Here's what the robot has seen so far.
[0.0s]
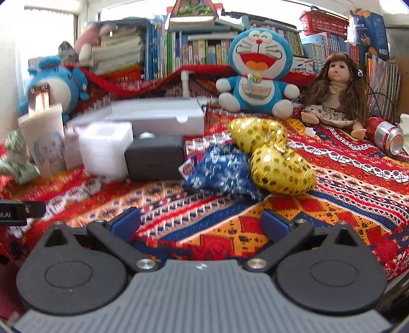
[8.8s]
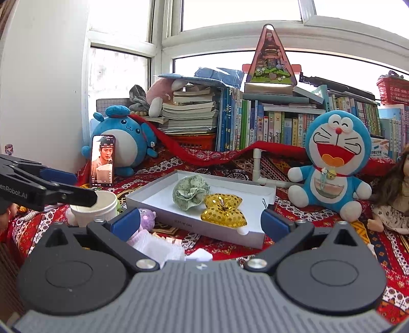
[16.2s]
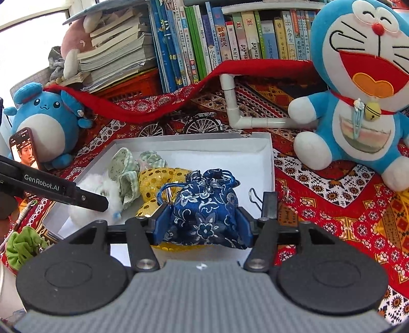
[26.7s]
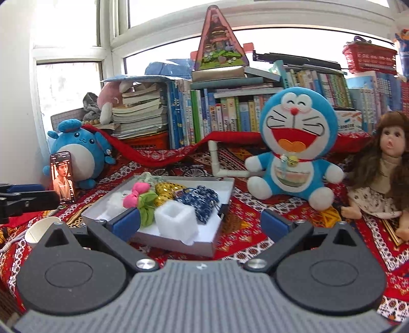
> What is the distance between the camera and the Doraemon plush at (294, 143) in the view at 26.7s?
~0.336 meters.
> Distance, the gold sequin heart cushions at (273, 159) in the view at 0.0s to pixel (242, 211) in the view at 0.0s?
~0.058 meters.
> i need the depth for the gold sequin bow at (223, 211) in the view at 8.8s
~0.346 meters.
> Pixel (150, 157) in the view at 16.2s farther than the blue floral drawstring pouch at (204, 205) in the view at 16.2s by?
~0.132 meters.
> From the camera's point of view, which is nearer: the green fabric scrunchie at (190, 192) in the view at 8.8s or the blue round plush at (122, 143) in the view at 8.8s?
The green fabric scrunchie.
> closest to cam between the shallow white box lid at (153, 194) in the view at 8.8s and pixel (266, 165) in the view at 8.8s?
The shallow white box lid at (153, 194) in the view at 8.8s.
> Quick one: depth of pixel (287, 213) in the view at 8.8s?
~0.391 meters.
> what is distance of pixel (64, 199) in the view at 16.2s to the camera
~0.132 meters.
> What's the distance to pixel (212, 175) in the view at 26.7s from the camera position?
~0.571 meters.
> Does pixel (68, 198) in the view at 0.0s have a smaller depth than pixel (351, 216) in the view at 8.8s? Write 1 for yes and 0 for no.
1
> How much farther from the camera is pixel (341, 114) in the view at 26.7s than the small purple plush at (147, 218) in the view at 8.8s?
0.092 meters.
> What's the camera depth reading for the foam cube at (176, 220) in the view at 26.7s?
~0.285 meters.
